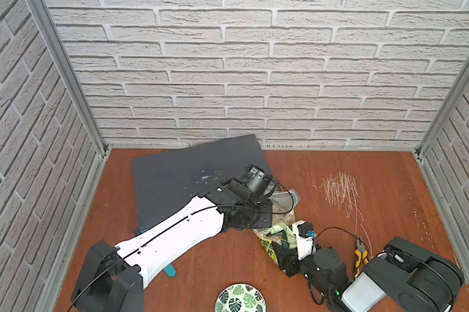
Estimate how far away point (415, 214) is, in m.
1.06
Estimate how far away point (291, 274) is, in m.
0.86
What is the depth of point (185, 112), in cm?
115.2
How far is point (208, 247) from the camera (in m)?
0.98
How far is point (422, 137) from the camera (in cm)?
123.1
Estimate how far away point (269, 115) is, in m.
1.17
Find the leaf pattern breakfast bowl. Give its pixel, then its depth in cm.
(240, 308), 85.8 cm
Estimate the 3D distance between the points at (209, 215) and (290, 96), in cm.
65.9
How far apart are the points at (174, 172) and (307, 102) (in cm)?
49.8
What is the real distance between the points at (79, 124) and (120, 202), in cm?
30.4
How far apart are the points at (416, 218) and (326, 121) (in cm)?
42.9
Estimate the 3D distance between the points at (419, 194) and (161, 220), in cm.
91.2
